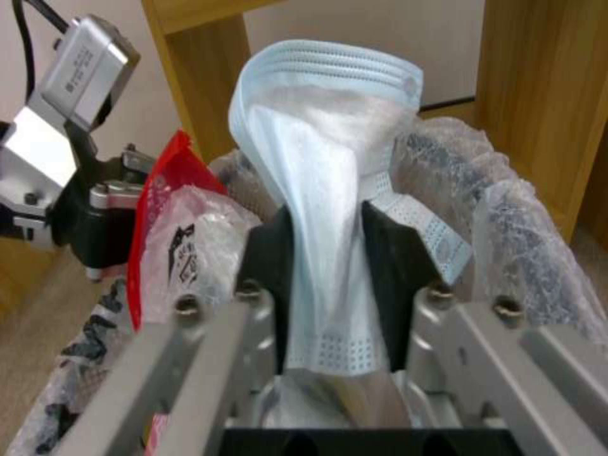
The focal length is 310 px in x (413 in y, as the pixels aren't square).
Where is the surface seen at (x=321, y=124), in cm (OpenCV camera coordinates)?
(0.7, -3.3, 13.1)

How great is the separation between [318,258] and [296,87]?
0.056 metres

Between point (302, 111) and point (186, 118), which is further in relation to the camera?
point (186, 118)

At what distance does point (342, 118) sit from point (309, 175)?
0.086 feet

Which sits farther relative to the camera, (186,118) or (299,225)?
(186,118)

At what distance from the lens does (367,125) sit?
13.5 centimetres

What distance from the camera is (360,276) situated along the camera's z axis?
12.3cm

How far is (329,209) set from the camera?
0.121 metres

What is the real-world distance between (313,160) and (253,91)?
0.036 metres

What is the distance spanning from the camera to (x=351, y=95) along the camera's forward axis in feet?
0.433

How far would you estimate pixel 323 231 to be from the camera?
0.120 meters

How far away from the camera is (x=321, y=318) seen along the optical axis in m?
0.121

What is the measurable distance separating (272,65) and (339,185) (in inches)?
1.89

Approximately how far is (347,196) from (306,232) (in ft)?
0.064

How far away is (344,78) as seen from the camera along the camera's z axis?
0.131 meters

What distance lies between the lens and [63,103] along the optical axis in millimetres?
192

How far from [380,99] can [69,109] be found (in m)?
0.194

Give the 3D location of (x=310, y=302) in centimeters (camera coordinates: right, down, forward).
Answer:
(0.2, 2.3, 12.1)

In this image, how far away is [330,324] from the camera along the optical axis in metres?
0.119

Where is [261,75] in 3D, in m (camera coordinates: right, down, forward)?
(-0.018, -0.048, 0.130)
